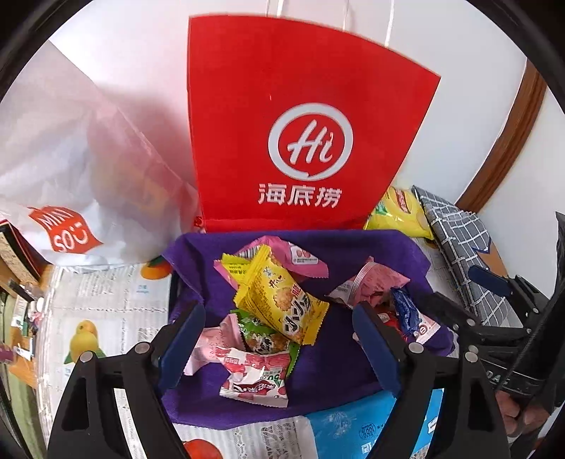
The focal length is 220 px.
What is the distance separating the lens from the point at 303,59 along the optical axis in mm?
121

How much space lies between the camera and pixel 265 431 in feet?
0.52

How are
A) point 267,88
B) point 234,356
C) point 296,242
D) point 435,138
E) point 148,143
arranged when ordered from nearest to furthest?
point 267,88 < point 234,356 < point 148,143 < point 296,242 < point 435,138

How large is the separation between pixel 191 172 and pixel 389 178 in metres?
0.28

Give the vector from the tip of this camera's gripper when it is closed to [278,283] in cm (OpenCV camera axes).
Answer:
(0.0, -0.4, 4.2)

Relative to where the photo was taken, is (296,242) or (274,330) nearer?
(274,330)

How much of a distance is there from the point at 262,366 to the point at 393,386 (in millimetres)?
122

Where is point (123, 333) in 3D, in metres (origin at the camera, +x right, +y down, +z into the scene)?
(-0.184, 0.104, 0.192)

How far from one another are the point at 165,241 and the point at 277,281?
0.16 metres

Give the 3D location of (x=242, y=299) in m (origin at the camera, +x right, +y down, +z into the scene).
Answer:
(-0.034, 0.051, 0.199)

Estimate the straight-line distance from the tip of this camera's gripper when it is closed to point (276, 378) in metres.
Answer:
0.09

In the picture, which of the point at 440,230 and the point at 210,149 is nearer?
the point at 210,149

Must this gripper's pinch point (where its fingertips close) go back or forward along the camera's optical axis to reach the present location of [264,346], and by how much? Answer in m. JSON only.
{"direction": "forward", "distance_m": 0.046}

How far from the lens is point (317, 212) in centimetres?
26.2

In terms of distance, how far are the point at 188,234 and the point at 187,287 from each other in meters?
0.06

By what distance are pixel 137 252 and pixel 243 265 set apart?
13.9 centimetres

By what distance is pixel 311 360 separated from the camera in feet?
0.69

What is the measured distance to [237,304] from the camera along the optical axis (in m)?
0.21

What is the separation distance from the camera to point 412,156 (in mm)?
345

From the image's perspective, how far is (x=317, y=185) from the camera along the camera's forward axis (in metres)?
0.23

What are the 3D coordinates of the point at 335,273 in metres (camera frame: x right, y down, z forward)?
(0.076, 0.037, 0.284)

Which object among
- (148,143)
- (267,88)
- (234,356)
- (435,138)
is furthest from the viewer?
(435,138)

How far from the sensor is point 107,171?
0.455 ft

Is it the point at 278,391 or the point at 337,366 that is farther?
the point at 337,366

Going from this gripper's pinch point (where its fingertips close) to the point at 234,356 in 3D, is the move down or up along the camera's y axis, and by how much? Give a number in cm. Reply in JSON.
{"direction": "down", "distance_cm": 5.8}

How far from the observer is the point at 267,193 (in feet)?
0.76

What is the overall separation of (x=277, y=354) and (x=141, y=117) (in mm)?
317
